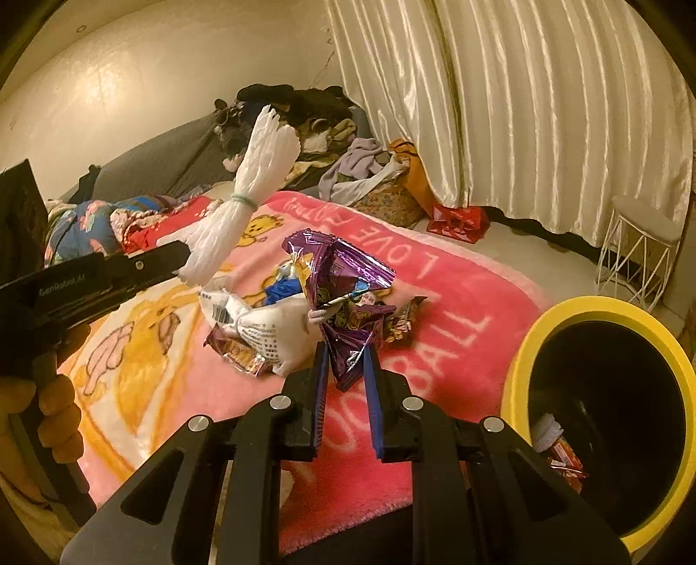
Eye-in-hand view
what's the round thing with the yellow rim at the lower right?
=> a black bin with a yellow rim
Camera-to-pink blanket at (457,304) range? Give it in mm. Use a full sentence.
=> The camera is separated from the pink blanket at (457,304) by 286 mm.
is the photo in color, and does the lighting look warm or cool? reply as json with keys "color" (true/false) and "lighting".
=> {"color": true, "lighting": "warm"}
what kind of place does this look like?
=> it looks like a lived-in room at home, with long curtains and a pile of clothes at the back.
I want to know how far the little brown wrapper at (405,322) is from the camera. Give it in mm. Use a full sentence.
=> Measured from the camera, the little brown wrapper at (405,322) is 258 mm away.
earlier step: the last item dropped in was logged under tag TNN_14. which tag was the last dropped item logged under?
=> it was logged under tag TNN_14.
